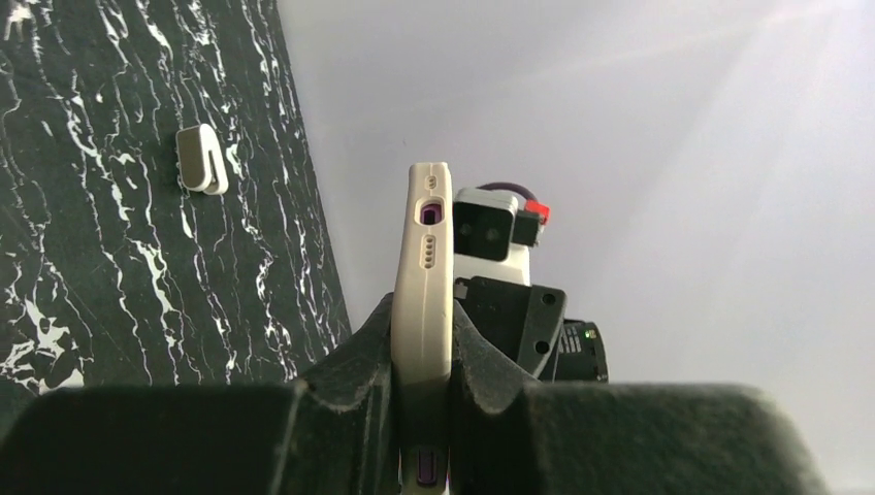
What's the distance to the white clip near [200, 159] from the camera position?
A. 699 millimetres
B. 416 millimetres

B

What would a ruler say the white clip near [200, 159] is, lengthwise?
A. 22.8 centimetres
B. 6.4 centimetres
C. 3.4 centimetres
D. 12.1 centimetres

B

